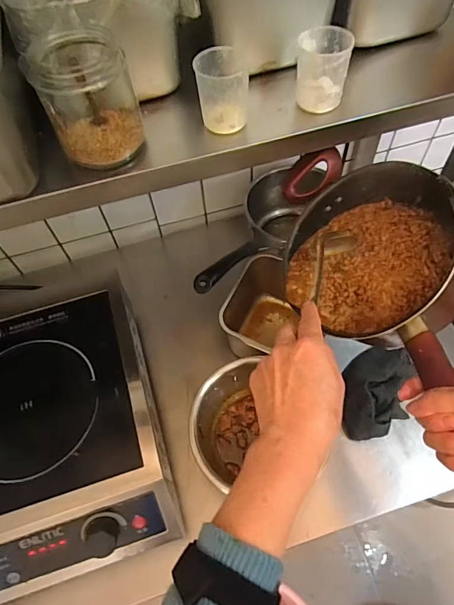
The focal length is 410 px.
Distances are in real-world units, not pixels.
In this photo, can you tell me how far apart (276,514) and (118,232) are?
668 mm

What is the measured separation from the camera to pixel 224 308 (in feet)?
2.06

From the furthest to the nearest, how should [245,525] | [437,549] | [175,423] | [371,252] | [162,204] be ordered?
[437,549] → [162,204] → [175,423] → [371,252] → [245,525]

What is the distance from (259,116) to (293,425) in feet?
1.19

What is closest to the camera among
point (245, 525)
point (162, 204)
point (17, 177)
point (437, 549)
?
point (245, 525)

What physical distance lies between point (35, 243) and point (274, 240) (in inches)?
18.37

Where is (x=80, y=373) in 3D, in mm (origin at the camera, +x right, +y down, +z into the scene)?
(-210, 102, 593)

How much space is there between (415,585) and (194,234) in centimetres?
112.7

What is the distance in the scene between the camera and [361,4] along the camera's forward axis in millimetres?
449

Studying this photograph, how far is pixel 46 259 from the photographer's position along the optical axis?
844 mm

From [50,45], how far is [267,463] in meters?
0.39

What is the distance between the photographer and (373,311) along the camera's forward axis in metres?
0.50

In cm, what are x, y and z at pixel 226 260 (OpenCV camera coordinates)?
(-0.1, -6.8, 66.2)

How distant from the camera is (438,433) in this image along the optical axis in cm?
36.3

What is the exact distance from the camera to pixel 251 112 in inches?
19.35

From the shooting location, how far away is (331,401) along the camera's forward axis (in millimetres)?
333

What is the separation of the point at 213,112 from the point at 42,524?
525 millimetres

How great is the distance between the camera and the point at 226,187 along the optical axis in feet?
2.69

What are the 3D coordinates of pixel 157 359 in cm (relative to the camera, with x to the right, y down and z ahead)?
(-12.3, 10.1, 72.9)

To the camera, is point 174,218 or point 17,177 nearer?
point 17,177

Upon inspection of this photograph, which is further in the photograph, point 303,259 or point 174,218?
point 174,218

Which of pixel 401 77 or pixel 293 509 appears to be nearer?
pixel 293 509

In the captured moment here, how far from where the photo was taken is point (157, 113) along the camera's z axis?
474 mm
